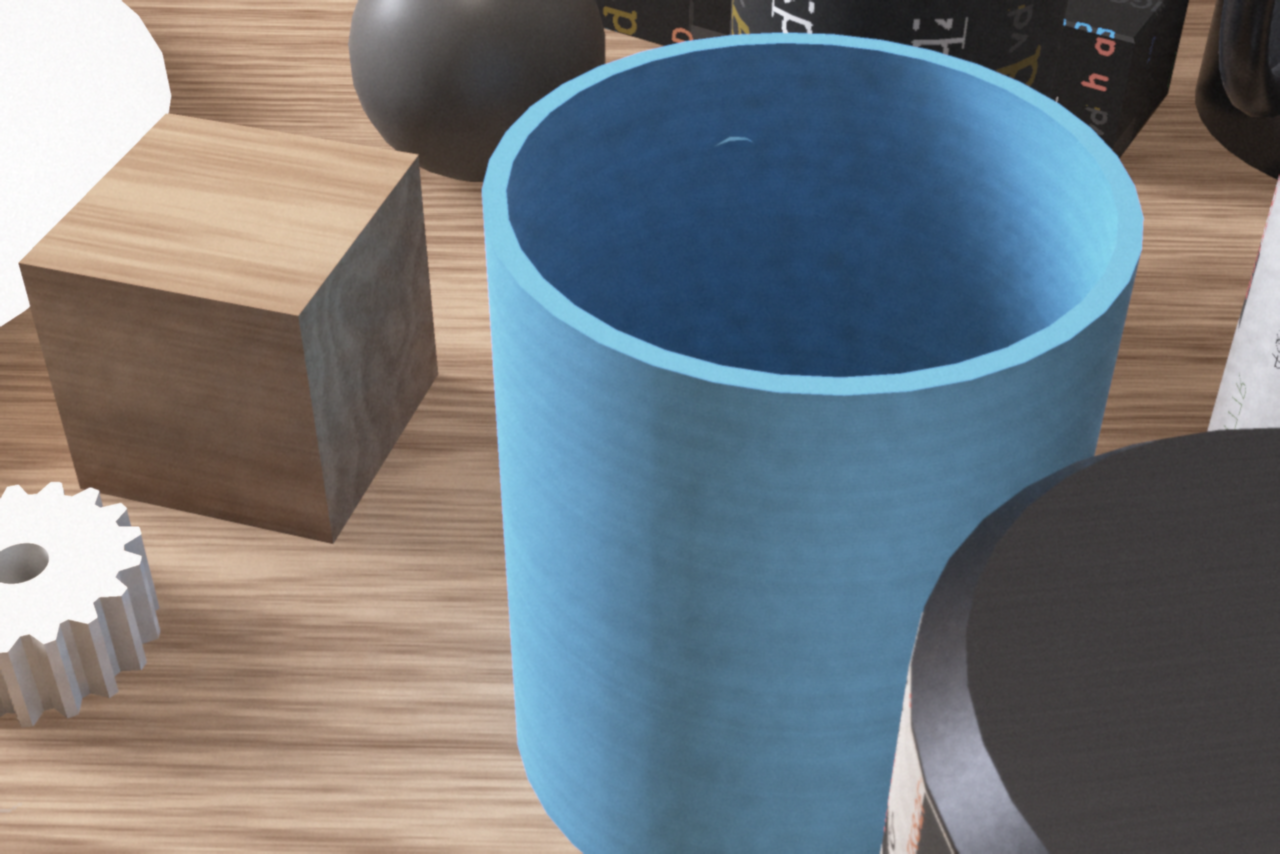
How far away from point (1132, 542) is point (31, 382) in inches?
9.91

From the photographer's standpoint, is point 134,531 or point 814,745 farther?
point 134,531

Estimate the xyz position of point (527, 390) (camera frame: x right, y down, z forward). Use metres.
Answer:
(-0.014, -0.004, 0.210)

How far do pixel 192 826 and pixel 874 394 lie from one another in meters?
0.135

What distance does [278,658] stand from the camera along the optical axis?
0.288 metres

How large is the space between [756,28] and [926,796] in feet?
0.622

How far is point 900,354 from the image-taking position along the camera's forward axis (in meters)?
0.274

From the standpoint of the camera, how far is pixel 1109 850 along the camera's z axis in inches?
5.00

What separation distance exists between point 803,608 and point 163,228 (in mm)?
144

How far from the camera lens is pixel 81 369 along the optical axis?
0.979 ft

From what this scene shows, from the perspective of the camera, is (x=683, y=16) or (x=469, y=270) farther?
(x=683, y=16)

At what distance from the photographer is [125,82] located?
40.4cm

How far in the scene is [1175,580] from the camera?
148 millimetres

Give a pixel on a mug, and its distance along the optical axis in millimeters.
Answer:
[756, 499], 197 millimeters

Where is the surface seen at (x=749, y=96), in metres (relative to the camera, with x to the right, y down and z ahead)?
(0.016, -0.047, 0.250)

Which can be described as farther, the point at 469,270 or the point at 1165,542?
the point at 469,270

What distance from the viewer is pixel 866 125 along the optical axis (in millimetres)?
252

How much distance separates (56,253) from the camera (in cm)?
28.9
